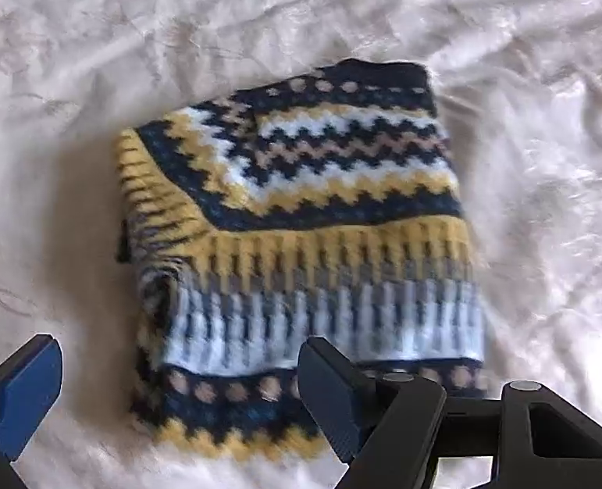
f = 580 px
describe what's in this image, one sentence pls A folded knit sweater with navy, yellow, light blue and white patterned bands lies on a pale, wrinkled cloth, with parts of a dark gripper showing along the bottom edge.
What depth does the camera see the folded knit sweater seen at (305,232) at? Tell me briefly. Roughly 34.3 cm.
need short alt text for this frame Folded patterned sweater on a pale wrinkled cloth, seen from a gripper camera.
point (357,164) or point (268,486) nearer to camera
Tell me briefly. Point (268,486) is closest.
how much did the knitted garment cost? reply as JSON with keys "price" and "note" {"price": null, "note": "can't tell the price from the photo"}
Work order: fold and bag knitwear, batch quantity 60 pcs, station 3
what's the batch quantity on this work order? 60 pcs
